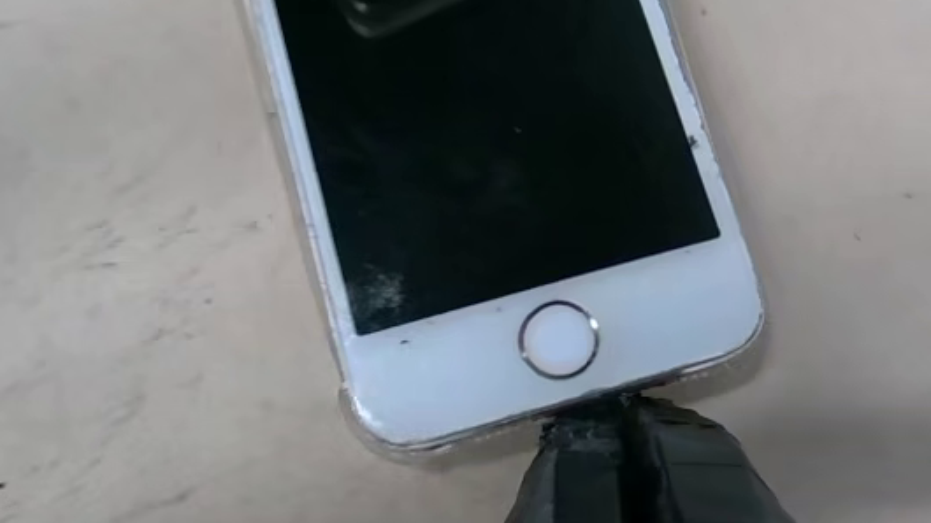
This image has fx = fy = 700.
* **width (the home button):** 0.010 m
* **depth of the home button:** 0.094 m
